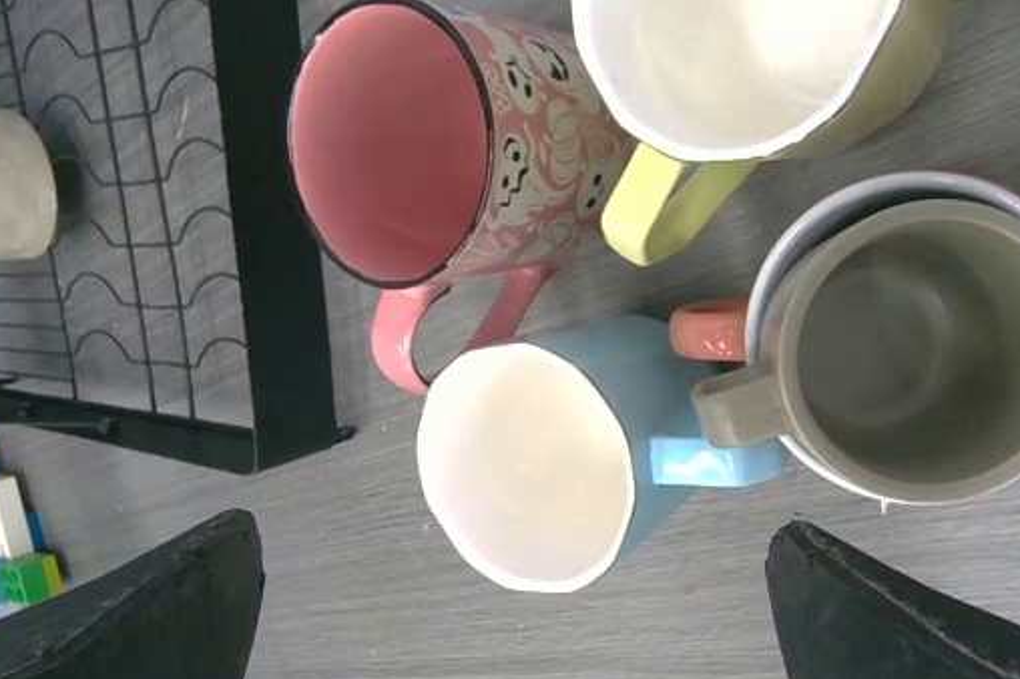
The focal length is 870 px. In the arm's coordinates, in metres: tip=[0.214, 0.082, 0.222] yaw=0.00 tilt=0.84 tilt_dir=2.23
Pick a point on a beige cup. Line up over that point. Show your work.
Beige cup: at (920, 370)
Where the gripper would land: (693, 438)
Gap right in the image ≈ 0.040 m
Gap up in the image ≈ 0.013 m
Image right, in the arm's axes = (cos(yaw), sin(yaw)) = (cos(0.00), sin(0.00)) = (1.000, 0.000)
Image up, in the arm's axes = (-sin(yaw), cos(yaw)) = (0.000, 1.000)
Move = gap right * image right + gap up * image up = 0.040 * (1.000, 0.000) + 0.013 * (0.000, 1.000) = (0.040, 0.013) m
Target = tip + move = (0.214, 0.082) + (0.040, 0.013) = (0.254, 0.095) m
Distance to move = sqrt(0.040^2 + 0.013^2) = 0.042 m
Lined up before moving (within 0.02 m)? 0.042 >= 0.02, so no
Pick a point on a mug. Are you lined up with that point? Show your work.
Mug: at (460, 149)
Where the gripper would land: (693, 438)
Gap right in the image ≈ -0.130 m
Gap up in the image ≈ 0.076 m
Image right, in the arm's axes = (cos(yaw), sin(yaw)) = (cos(0.00), sin(0.00)) = (1.000, 0.000)
Image up, in the arm's axes = (-sin(yaw), cos(yaw)) = (0.000, 1.000)
Move = gap right * image right + gap up * image up = -0.130 * (1.000, 0.000) + 0.076 * (0.000, 1.000) = (-0.130, 0.076) m
Target = tip + move = (0.214, 0.082) + (-0.130, 0.076) = (0.084, 0.158) m
Distance to move = sqrt((-0.130)^2 + 0.076^2) = 0.151 m
Lined up (within 0.02 m)? 0.151 >= 0.02, so no
